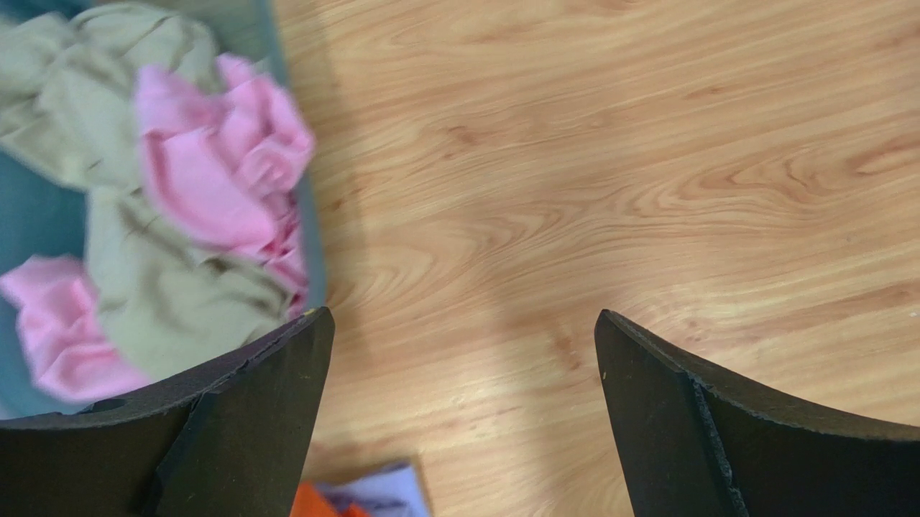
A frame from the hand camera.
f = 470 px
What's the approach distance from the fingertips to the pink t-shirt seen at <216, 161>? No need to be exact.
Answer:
0.12 metres
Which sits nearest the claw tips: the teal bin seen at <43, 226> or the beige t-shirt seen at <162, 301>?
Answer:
the beige t-shirt
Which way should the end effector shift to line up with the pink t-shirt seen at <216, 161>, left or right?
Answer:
left
